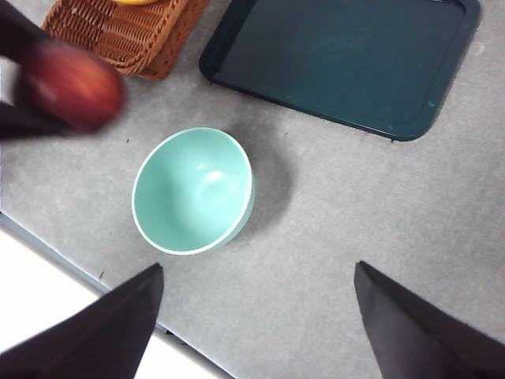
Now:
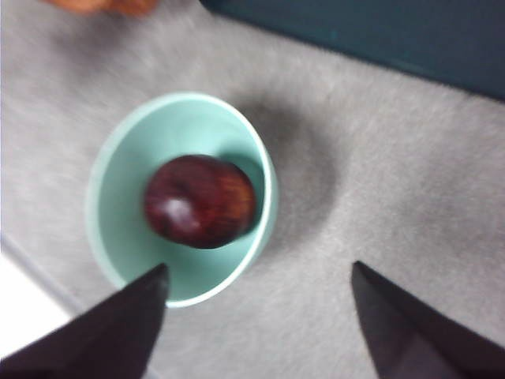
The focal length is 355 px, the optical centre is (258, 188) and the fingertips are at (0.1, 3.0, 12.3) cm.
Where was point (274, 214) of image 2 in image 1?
[251, 204]
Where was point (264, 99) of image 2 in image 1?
[245, 135]
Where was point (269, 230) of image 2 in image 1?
[247, 214]
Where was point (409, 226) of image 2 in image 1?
[334, 209]
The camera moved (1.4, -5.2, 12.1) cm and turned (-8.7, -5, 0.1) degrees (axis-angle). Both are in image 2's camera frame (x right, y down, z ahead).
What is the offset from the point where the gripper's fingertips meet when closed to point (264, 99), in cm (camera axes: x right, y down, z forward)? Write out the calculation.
In image 1: (245, 135)
Lens distortion: small
Without the rotation = (245, 135) rotated by (8.7, 5, -0.1) degrees = (276, 78)
Shift in y = 78 − 99 = -21 px
Pixels from centre = 78 − 188 = -110 px
Depth = (focal length × move down − pixels from centre × move ahead) ÷ shift = (355 × (-5.2) − (-110) × 12.1) ÷ (-21) = (-1846 − (-1331)) ÷ (-21) = -515 ÷ (-21) = 24.5 cm
Right of the camera = (x − centre x) × depth ÷ focal length = (264 − 258) × 24.5 ÷ 355 = 0.4 cm
Down from the camera = (y − centre y) × depth ÷ focal length = (99 − 188) × 24.5 ÷ 355 = -6.1 cm
From the fingertips = (right, down, depth) − fingertips = (0.4, -6.1, 24.5) − (0.1, 3.0, 12.3) = (0.3, -9.1, 12.2) cm
Between the fingers? no
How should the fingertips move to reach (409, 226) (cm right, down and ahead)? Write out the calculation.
In image 1: (334, 209)
Lens distortion: small
Without the rotation = (334, 209) rotated by (8.7, 5, -0.1) degrees = (367, 155)
Shift in y = 155 − 226 = -71 px
Pixels from centre = 155 − 188 = -33 px
Depth = (focal length × move down − pixels from centre × move ahead) ÷ shift = (355 × (-5.2) − (-33) × 12.1) ÷ (-71) = (-1846 − (-399.3)) ÷ (-71) = -1446.7 ÷ (-71) = 20.4 cm
Right of the camera = (x − centre x) × depth ÷ focal length = (409 − 258) × 20.4 ÷ 355 = 8.7 cm
Down from the camera = (y − centre y) × depth ÷ focal length = (226 − 188) × 20.4 ÷ 355 = 2.2 cm
From the fingertips = (right, down, depth) − fingertips = (8.7, 2.2, 20.4) − (0.1, 3.0, 12.3) = (8.6, -0.8, 8.1) cm
Between the fingers? no
